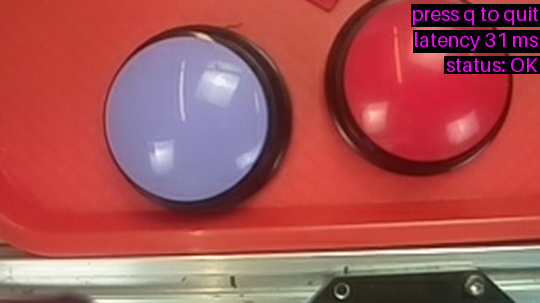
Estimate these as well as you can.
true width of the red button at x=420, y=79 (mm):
82
